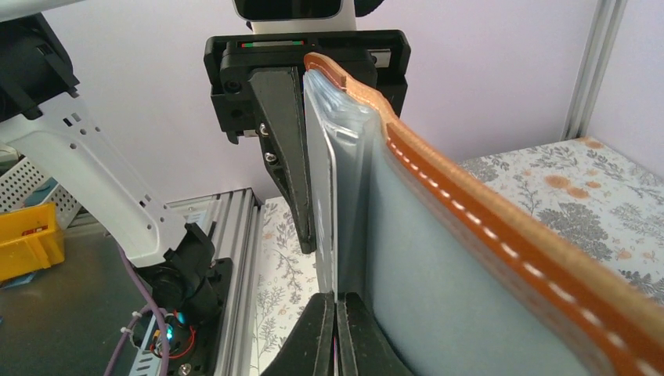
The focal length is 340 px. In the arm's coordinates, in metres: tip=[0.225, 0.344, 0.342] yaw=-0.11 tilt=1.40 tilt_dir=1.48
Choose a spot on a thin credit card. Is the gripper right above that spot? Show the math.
Thin credit card: pixel (332, 227)
Spot straight below the gripper: (340, 310)
Gap right in the picture ≈ 0.001 m
Gap up in the picture ≈ 0.008 m
Picture right, in the arm's axes = (cos(yaw), sin(yaw)) = (cos(-0.11), sin(-0.11)) = (0.994, -0.110)
Picture up, in the arm's axes = (-sin(yaw), cos(yaw)) = (0.110, 0.994)
Move = gap right · picture right + gap up · picture up = 0.001 · (0.994, -0.110) + 0.008 · (0.110, 0.994) = (0.002, 0.008) m
Target = tip + move = (0.225, 0.344) + (0.002, 0.008) = (0.227, 0.352) m
Length of the move = √(0.002² + 0.008²) = 0.008 m
Lined up (within 0.02 m)? 0.008 < 0.02, so yes
